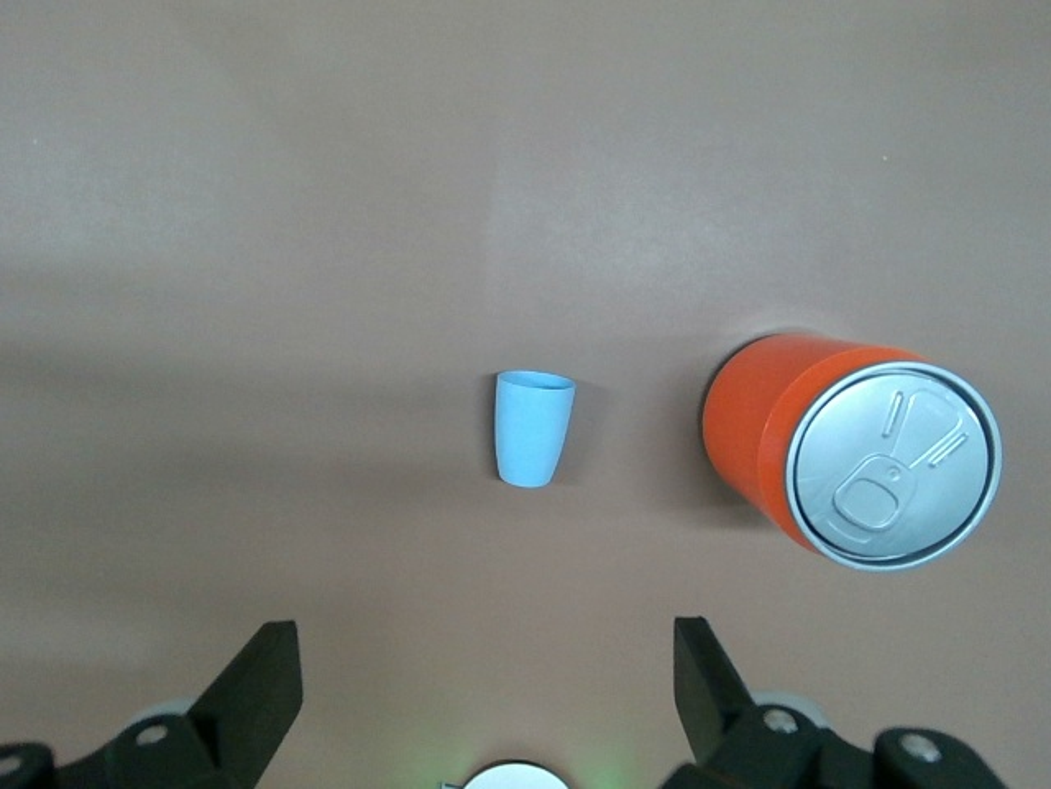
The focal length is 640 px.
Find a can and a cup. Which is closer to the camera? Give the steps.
Can: pixel (862, 444), depth ≈ 47.5 cm
Cup: pixel (534, 401), depth ≈ 60.5 cm
Compare the depths: 47.5 < 60.5
Answer: can
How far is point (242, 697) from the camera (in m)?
0.123
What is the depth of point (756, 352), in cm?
62.2
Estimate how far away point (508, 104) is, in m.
0.623
